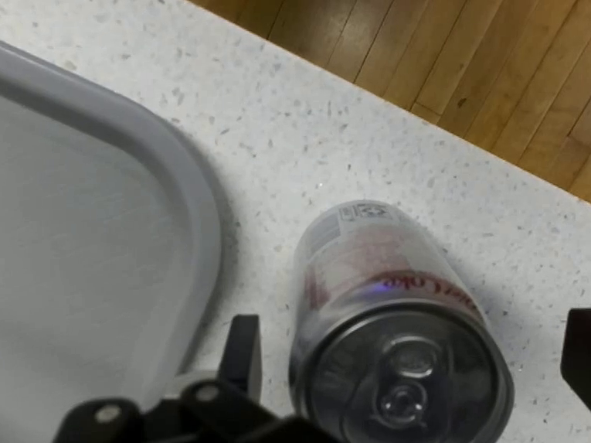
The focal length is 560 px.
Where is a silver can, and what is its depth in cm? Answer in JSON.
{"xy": [399, 376], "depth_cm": 13.7}
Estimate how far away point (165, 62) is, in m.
0.211
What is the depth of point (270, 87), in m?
0.215
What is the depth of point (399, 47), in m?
1.023
